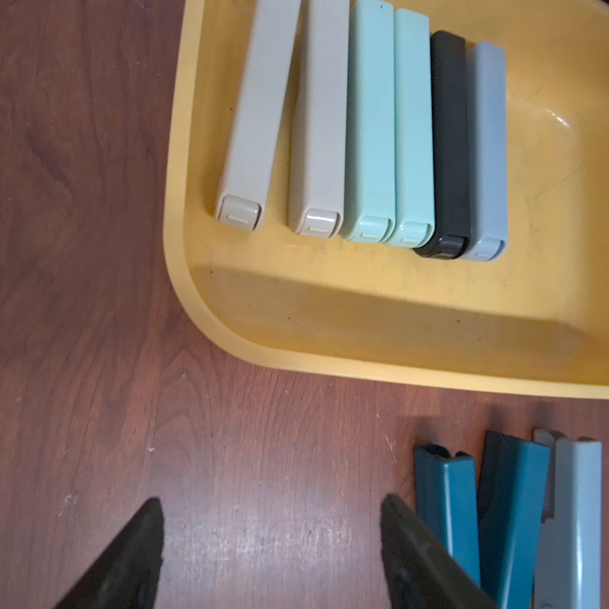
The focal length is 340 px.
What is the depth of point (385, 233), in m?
0.219
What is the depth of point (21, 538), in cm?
17.2
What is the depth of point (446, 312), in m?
0.258
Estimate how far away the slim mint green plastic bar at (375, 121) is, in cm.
21.7
